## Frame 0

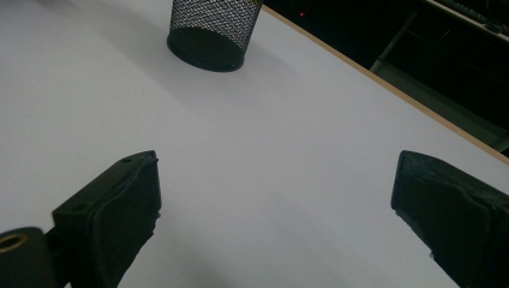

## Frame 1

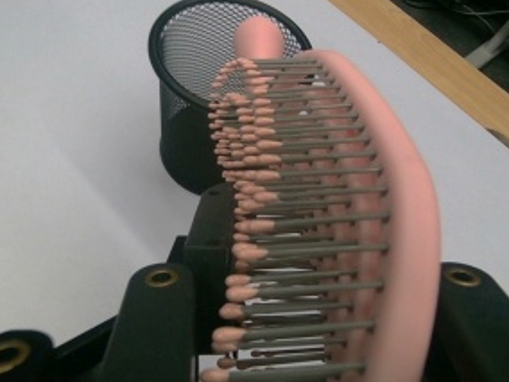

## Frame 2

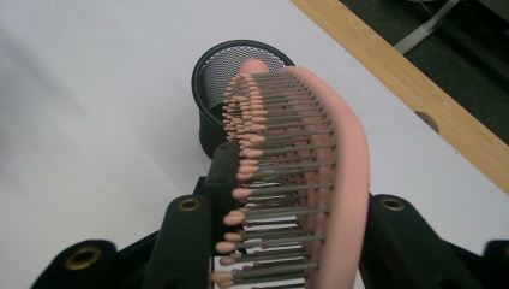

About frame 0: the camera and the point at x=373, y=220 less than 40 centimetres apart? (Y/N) Y
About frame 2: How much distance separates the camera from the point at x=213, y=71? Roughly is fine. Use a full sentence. The camera is separated from the point at x=213, y=71 by 22 centimetres.
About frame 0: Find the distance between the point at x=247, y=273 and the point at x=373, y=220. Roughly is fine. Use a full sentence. The point at x=247, y=273 and the point at x=373, y=220 sit about 11 centimetres from each other.
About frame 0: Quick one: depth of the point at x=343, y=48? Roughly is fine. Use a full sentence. The estimated depth of the point at x=343, y=48 from the camera is 162 centimetres.
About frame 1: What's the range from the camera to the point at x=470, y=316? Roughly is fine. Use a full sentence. Seen from the camera, the point at x=470, y=316 lies at a depth of 6 centimetres.
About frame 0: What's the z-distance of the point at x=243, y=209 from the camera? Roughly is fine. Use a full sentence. The z-distance from the camera to the point at x=243, y=209 is 16 centimetres.
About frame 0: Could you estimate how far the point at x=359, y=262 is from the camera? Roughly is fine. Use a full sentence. The point at x=359, y=262 appears at a camera distance of 16 centimetres.
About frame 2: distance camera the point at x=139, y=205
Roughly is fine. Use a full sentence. The point at x=139, y=205 sits 25 centimetres from the camera.
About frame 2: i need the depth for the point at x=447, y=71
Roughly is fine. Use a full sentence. The point at x=447, y=71 sits 139 centimetres from the camera.
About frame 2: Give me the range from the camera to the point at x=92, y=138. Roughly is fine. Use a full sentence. Seen from the camera, the point at x=92, y=138 lies at a depth of 27 centimetres.
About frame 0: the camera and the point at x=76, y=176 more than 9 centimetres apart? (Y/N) Y
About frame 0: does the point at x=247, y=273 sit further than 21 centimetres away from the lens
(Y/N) N
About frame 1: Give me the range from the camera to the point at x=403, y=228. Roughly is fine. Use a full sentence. The point at x=403, y=228 sits 6 centimetres from the camera.
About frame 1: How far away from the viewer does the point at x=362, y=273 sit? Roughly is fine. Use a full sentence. The point at x=362, y=273 lies at roughly 7 centimetres from the camera.
